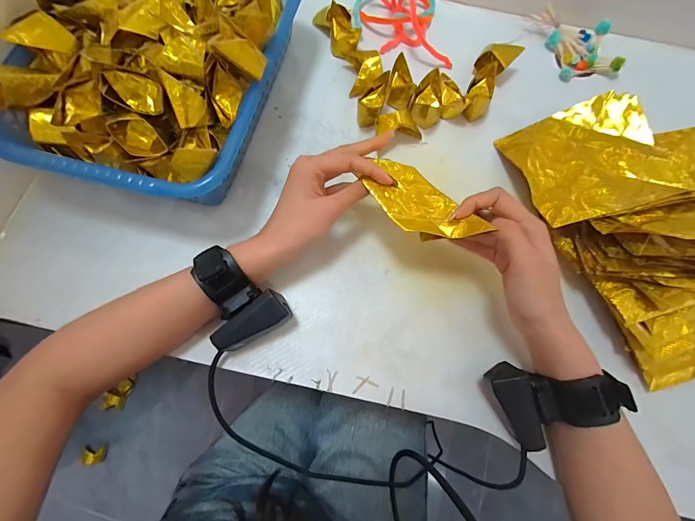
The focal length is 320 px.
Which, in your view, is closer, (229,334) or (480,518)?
(229,334)

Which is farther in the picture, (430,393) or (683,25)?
(683,25)

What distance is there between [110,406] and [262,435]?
2.374 ft

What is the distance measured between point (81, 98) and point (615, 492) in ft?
1.822

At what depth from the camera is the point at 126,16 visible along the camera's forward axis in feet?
0.942

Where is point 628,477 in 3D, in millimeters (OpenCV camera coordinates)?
(215, 166, 246)

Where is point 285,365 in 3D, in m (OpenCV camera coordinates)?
(-0.060, 0.102, 0.313)

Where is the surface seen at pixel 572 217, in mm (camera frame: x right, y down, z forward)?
(225, -43, 321)

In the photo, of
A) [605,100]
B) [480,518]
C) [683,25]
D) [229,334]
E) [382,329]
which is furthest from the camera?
[480,518]

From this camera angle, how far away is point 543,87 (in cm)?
44.0

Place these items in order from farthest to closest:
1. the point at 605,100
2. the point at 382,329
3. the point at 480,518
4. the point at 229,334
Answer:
the point at 480,518 > the point at 605,100 > the point at 382,329 > the point at 229,334

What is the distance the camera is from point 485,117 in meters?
0.418

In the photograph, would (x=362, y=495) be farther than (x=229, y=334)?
Yes

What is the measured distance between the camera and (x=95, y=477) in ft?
2.798

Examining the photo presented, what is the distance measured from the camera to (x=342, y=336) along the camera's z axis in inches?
12.79

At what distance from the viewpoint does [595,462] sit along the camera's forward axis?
0.263 m

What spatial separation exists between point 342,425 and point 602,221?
38.6 centimetres

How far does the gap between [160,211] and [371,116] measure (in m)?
0.267

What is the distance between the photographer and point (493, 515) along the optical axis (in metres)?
0.902

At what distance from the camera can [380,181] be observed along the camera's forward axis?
0.292m

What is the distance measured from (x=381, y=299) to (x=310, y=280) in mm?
78

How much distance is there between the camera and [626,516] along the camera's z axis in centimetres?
24.1

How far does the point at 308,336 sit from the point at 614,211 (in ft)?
1.067
